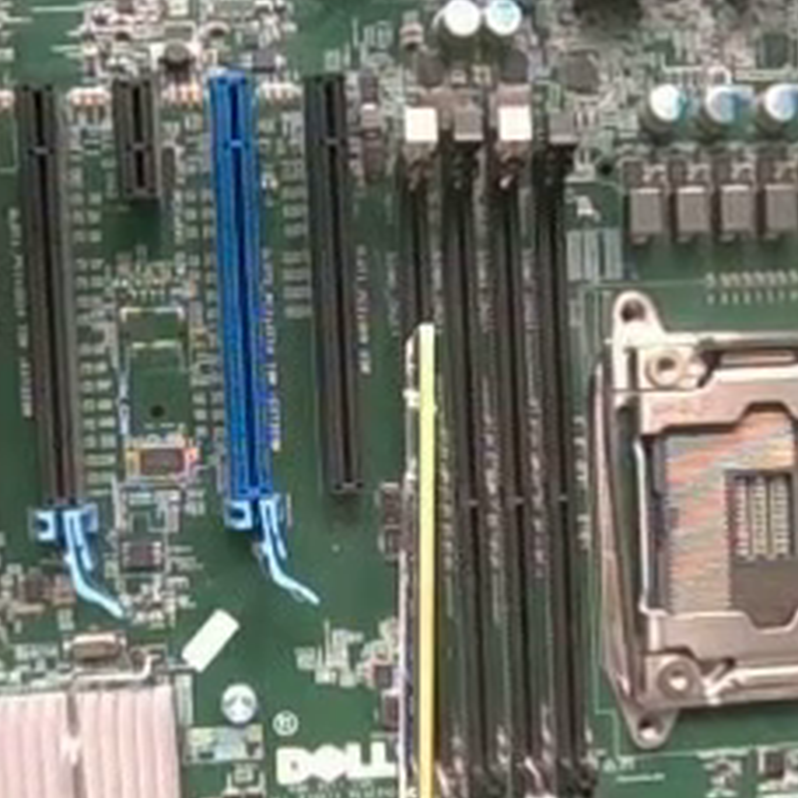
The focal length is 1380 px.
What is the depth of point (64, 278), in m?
0.30
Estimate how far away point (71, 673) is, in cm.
30.2
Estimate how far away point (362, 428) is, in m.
0.30
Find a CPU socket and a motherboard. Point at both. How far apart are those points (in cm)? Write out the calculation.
CPU socket: pixel (757, 477), depth ~ 31.2 cm
Motherboard: pixel (243, 194), depth ~ 29.6 cm
Gap across the image ~ 13.0 cm
Depth gap = 31.2 - 29.6 = 1.6 cm
Distance = sqrt(gap across the image**2 + depth gap**2) = sqrt(13.0**2 + 1.6**2) = 13.1 cm
